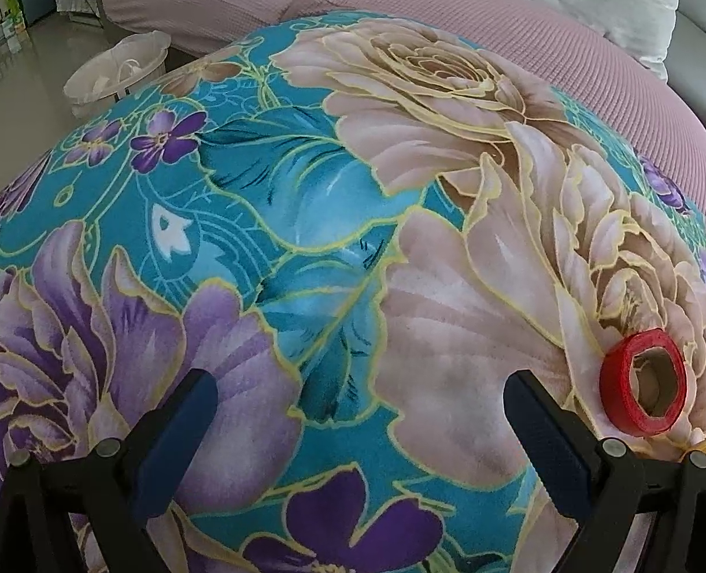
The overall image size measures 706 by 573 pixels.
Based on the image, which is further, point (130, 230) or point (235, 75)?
point (235, 75)

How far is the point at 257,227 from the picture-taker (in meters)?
0.140

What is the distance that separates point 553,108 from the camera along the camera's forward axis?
0.741 feet

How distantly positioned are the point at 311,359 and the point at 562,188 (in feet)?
0.553

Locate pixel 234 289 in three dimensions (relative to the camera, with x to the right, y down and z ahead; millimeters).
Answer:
(-45, 1, 131)

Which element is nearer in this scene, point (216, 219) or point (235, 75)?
point (216, 219)

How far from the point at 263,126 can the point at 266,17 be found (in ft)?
1.382

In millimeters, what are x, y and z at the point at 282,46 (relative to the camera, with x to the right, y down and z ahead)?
(-51, -171, 209)

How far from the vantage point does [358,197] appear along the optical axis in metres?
0.148

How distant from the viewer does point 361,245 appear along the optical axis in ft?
0.461

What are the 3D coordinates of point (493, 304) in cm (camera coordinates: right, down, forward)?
(5.7, 0.8, 13.7)

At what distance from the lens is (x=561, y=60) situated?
0.988 feet

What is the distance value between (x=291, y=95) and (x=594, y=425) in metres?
0.228

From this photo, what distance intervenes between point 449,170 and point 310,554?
0.569 feet

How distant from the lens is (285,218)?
0.142 metres

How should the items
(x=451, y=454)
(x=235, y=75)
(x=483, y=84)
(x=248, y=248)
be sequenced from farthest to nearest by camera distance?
(x=483, y=84)
(x=235, y=75)
(x=248, y=248)
(x=451, y=454)

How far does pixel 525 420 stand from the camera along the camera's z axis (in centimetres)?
9.5

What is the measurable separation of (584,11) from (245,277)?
2.432 feet

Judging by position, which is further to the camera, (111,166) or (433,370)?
(111,166)

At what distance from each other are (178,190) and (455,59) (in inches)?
9.16

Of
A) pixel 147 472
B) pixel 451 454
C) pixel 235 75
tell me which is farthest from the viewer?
pixel 235 75

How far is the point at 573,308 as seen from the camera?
0.469 ft

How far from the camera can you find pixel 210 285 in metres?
0.130
